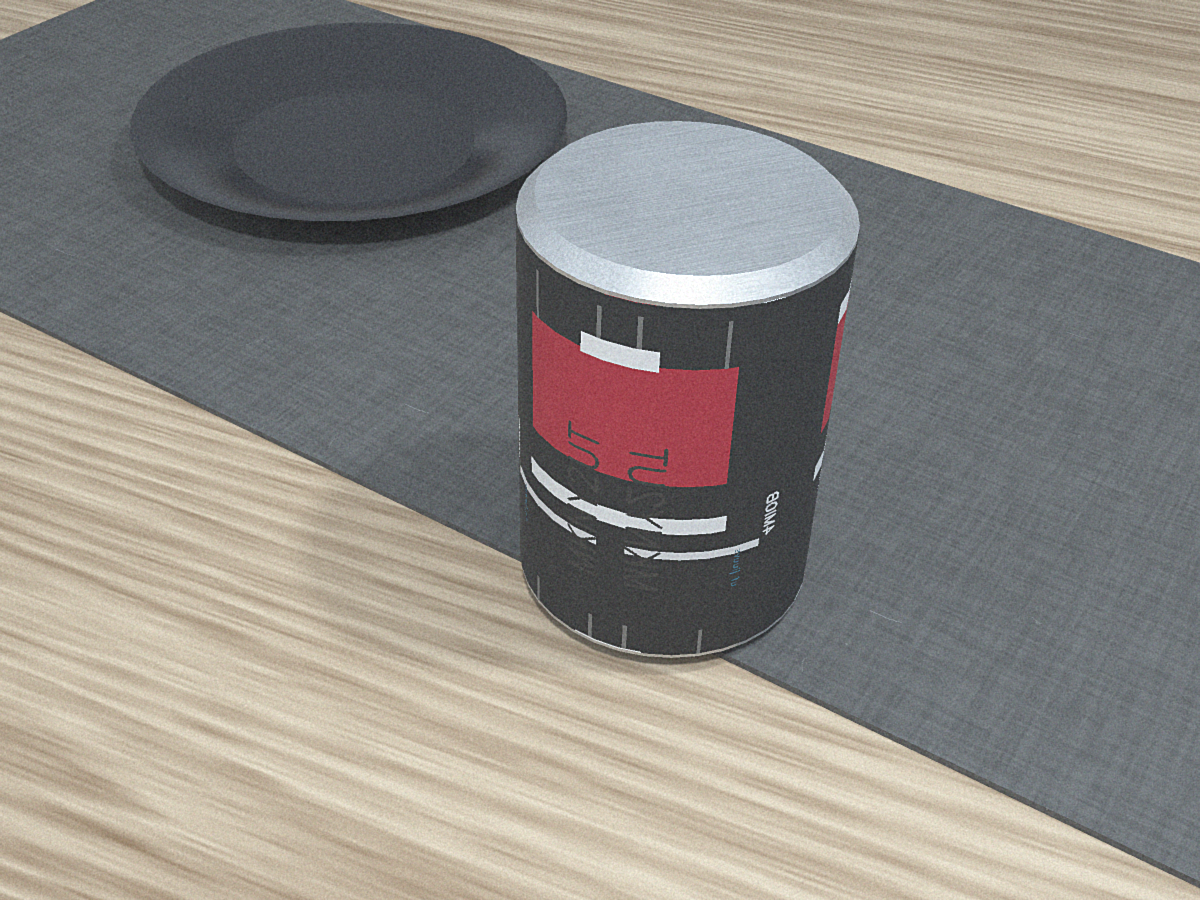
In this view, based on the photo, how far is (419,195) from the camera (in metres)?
0.504

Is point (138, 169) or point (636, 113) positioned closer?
point (138, 169)

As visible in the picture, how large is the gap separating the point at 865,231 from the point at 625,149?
0.684ft

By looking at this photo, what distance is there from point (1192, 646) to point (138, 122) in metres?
0.394

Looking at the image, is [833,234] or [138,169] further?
[138,169]

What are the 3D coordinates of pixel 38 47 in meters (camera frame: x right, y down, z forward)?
(-0.237, -0.170, 0.613)

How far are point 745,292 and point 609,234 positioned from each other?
0.031m

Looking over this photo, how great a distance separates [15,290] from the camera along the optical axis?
0.471 meters

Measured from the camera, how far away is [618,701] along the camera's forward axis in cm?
34.7

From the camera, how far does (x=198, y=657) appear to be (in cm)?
35.4

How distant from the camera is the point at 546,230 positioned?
299 millimetres

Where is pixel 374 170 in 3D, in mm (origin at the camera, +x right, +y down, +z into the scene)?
(-82, -102, 530)

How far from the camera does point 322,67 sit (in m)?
0.583

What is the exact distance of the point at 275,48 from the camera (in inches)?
23.01

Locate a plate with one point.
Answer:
(348, 121)

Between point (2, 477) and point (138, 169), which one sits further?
point (138, 169)

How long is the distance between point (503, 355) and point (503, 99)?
15.4 cm

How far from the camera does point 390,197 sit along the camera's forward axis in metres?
0.514
